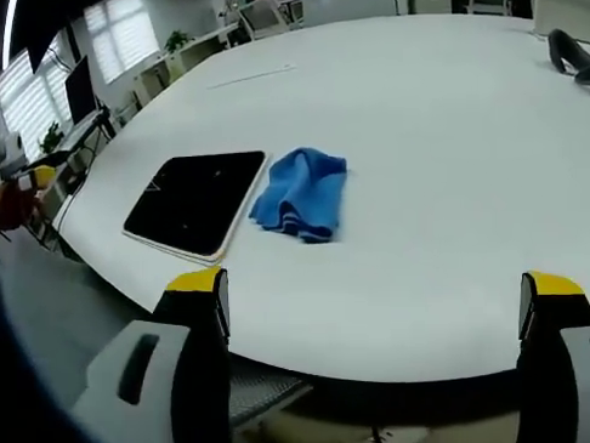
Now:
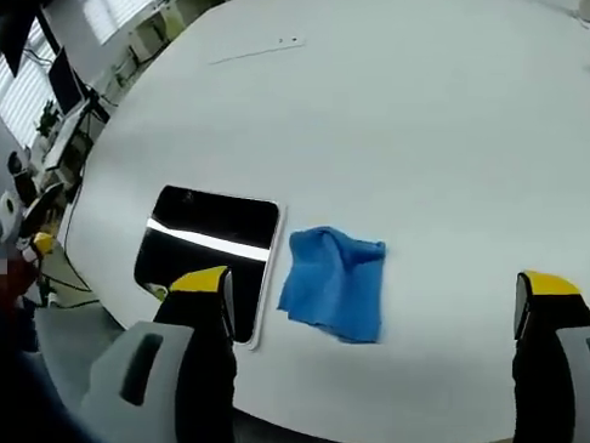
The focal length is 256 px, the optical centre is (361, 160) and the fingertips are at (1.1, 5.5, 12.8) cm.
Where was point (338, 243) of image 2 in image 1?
[307, 156]
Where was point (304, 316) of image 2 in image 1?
[270, 221]
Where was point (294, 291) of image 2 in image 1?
[265, 203]
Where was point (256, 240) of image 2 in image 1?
[241, 181]
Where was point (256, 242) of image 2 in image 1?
[241, 182]
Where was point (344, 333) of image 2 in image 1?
[304, 223]
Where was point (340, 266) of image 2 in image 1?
[305, 171]
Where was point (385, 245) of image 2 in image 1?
[346, 163]
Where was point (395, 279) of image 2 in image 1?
[355, 193]
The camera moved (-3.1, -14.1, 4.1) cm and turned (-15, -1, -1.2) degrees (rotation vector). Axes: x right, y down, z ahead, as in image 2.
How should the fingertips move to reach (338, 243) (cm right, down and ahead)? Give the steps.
Same point in image 1: (307, 156)
Lens distortion: small
With the camera's turn undone = (307, 156) rotated by (15, 1, 1.2) degrees = (310, 86)
Parallax in y = 86 − 243 = -157 px
Pixels from centre = 86 − 160 = -74 px
Depth = (focal length × move down − pixels from centre × move ahead) / parallax = (256 × (-14.1) − (-74) × 4.1) / (-157) = (-3609.6 − (-303.4)) / (-157) = -3306.2 / (-157) = 21.1 cm
Right of the camera ≈ -2.0 cm
Down from the camera ≈ 7.1 cm
From the fingertips = (right, down, depth) − fingertips = (-2.0, 7.1, 21.1) − (1.1, 5.5, 12.8) = (-3.1, 1.6, 8.3) cm
Between the fingers? no
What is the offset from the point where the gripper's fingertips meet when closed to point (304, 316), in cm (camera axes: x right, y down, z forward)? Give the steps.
Same point in image 1: (270, 221)
Lens distortion: too large to triangulate
Depth ≈ 19.0 cm
Right of the camera ≈ -5.1 cm
Down from the camera ≈ 13.7 cm
From the fingertips = (right, down, depth) − fingertips = (-5.1, 13.7, 19.0) − (1.1, 5.5, 12.8) = (-6.2, 8.2, 6.2) cm
Between the fingers? no
